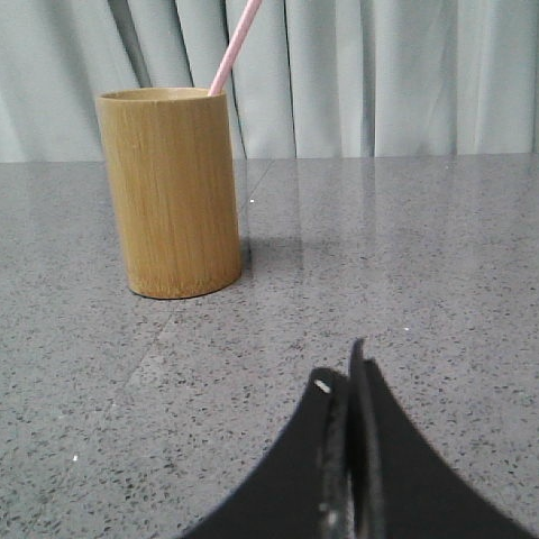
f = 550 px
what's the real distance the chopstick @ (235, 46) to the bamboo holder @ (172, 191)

4.2 inches

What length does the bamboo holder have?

5.9 inches

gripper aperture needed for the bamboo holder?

3.1 inches

